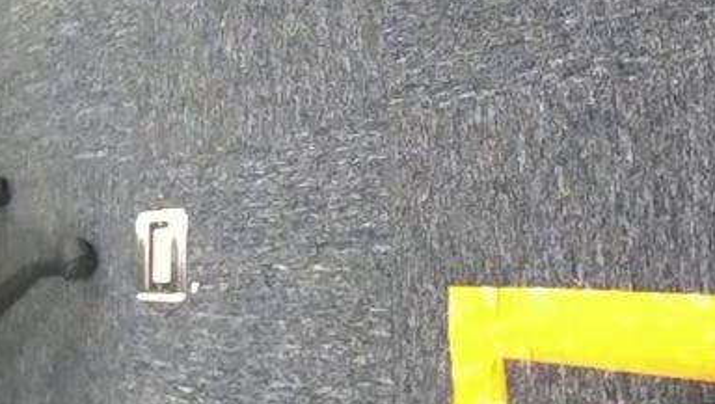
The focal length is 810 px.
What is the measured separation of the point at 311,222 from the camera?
105.5cm

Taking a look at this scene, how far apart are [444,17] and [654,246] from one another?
1.131 ft

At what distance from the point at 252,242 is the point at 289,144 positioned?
156mm

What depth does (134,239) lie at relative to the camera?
1.382m

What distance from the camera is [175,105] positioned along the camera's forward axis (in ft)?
4.232

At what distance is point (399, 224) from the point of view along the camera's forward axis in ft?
3.085

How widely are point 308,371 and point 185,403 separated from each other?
0.284 metres

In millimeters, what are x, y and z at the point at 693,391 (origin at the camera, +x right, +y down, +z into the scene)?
(280, 156, 689)

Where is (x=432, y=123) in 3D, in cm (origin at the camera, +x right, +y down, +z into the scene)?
(8.5, -8.9, 90.1)

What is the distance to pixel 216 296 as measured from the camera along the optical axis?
1197 mm

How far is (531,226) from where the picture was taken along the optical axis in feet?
2.640

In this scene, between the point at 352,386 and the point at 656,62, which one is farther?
the point at 352,386

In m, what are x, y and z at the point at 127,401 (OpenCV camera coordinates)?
(-0.377, 0.322, 1.363)

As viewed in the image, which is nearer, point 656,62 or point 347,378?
point 656,62

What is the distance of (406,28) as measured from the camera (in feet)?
3.053

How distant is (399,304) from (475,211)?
0.155 meters

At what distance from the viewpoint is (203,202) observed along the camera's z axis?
122.8cm

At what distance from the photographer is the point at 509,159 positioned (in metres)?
0.824

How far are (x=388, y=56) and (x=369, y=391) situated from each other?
0.396 meters

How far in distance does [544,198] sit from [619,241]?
0.089 m
